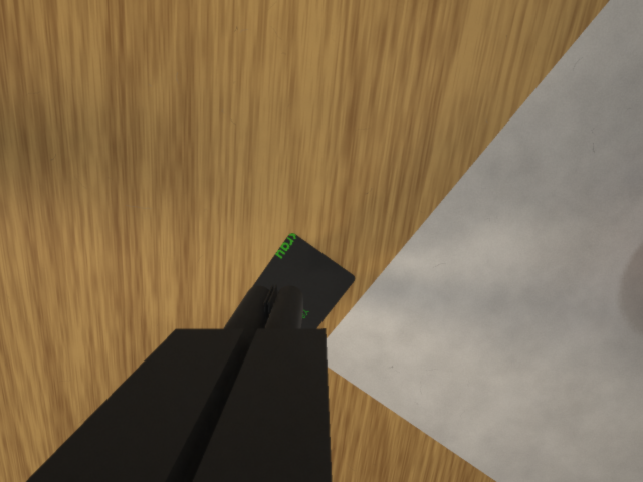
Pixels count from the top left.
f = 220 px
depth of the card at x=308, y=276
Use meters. 0.151
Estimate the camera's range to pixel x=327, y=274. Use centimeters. 15.1
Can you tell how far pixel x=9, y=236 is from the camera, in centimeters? 15.3
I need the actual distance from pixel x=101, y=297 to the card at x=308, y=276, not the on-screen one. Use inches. 5.9
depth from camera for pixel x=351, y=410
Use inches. 6.7
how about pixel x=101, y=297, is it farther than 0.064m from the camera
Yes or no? yes
